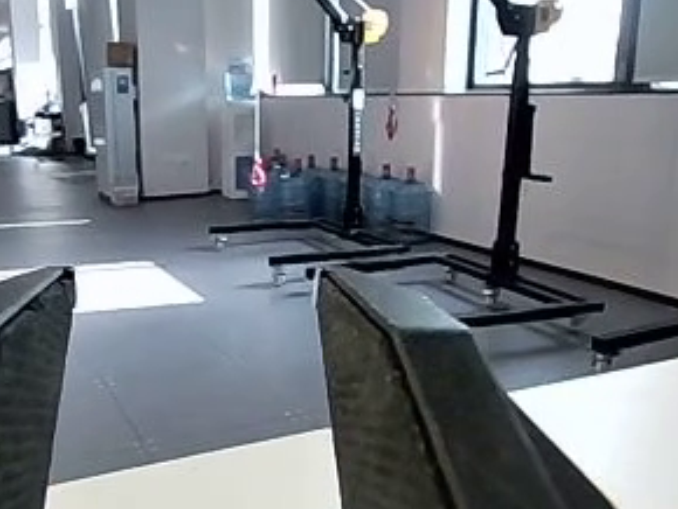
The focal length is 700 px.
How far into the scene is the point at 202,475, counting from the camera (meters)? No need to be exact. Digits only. 0.51
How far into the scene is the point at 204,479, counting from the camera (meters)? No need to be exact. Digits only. 0.50
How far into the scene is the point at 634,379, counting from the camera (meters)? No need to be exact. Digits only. 0.73
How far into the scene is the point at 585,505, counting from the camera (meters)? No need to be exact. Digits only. 0.06
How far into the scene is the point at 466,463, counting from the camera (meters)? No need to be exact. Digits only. 0.06
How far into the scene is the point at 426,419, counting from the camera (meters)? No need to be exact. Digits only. 0.07
